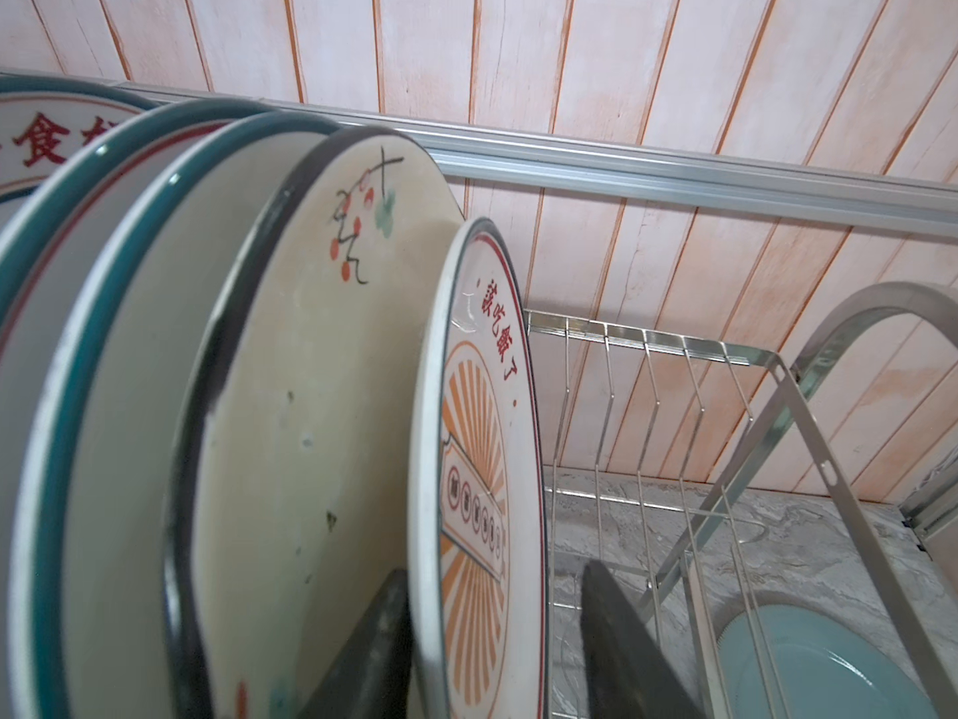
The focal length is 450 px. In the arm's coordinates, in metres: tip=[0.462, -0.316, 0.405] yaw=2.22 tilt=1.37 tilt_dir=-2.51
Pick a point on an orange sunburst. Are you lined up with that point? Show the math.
Orange sunburst: pixel (477, 447)
Spot straight below the gripper: (475, 675)
Error right in the image ≈ -0.002 m
Error up in the image ≈ 0.057 m
Image right, in the arm's axes = (cos(yaw), sin(yaw)) = (cos(2.22), sin(2.22)) = (-0.605, 0.797)
Image up, in the arm's axes = (-sin(yaw), cos(yaw)) = (-0.797, -0.605)
Move = error right * image right + error up * image up = -0.002 * (-0.605, 0.797) + 0.057 * (-0.797, -0.605) = (-0.044, -0.036) m
Target = tip + move = (0.462, -0.316) + (-0.044, -0.036) = (0.418, -0.352) m
Distance to move = sqrt((-0.044)^2 + (-0.036)^2) = 0.057 m
Lined up (within 0.02 m)? 0.057 >= 0.02, so no
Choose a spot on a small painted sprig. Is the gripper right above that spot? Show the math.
Small painted sprig: pixel (369, 199)
Spot straight below the gripper: (475, 675)
Error right in the image ≈ -0.035 m
Error up in the image ≈ 0.071 m
Image right, in the arm's axes = (cos(yaw), sin(yaw)) = (cos(2.22), sin(2.22)) = (-0.605, 0.797)
Image up, in the arm's axes = (-sin(yaw), cos(yaw)) = (-0.797, -0.605)
Move = error right * image right + error up * image up = -0.035 * (-0.605, 0.797) + 0.071 * (-0.797, -0.605) = (-0.035, -0.071) m
Target = tip + move = (0.462, -0.316) + (-0.035, -0.071) = (0.427, -0.387) m
Distance to move = sqrt((-0.035)^2 + (-0.071)^2) = 0.079 m
Lined up (within 0.02 m)? 0.079 >= 0.02, so no
